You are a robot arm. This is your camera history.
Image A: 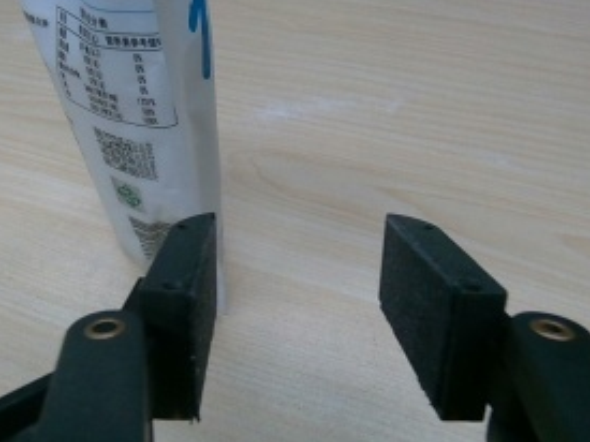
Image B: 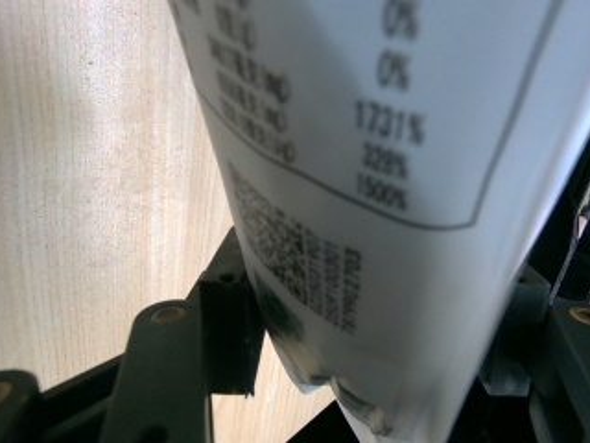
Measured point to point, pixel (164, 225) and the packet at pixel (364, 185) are 6.9 inches apart.
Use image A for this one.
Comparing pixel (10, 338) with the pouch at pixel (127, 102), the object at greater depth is pixel (10, 338).
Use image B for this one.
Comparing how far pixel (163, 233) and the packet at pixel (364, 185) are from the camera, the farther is pixel (163, 233).
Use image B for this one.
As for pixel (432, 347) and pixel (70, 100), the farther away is pixel (70, 100).
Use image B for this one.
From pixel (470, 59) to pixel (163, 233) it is 7.5 inches.
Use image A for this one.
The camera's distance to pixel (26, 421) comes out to 2.5 inches.
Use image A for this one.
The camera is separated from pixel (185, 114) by 4.9 inches.
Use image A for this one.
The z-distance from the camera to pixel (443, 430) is 6.5 inches.
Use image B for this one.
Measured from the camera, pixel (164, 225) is 8.1 inches away.
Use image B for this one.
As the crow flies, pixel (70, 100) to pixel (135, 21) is 1.6 inches.
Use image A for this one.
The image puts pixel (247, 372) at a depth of 6.8 inches.
